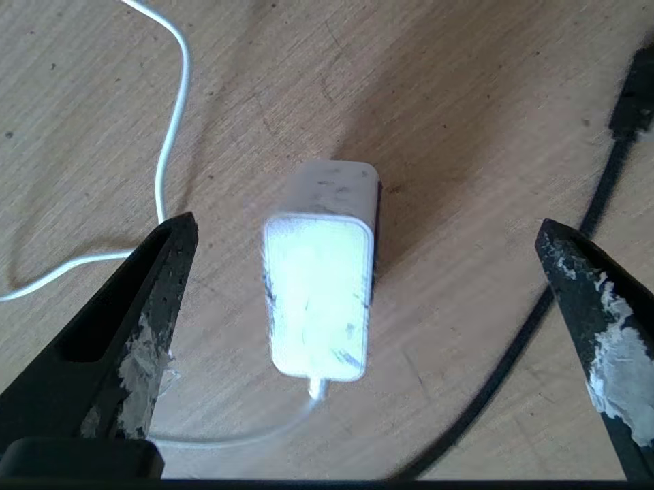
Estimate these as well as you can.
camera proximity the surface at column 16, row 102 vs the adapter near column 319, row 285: The adapter near column 319, row 285.
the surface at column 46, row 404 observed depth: 66 millimeters.
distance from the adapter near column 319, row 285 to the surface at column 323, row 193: 26 millimeters.
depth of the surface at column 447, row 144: 163 millimeters.
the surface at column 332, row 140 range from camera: 169 millimeters.
